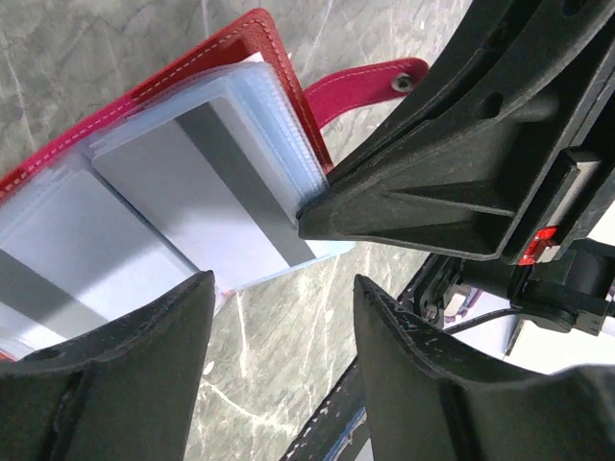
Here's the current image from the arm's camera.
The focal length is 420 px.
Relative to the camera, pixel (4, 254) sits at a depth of 4.9 inches.
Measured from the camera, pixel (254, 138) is 5.6 inches away.
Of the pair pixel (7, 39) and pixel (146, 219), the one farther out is pixel (146, 219).
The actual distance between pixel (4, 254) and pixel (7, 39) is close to 2.6 inches.
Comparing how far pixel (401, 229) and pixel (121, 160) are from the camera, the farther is pixel (401, 229).
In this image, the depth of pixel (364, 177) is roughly 5.9 inches.
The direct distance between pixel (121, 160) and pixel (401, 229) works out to 4.2 inches.
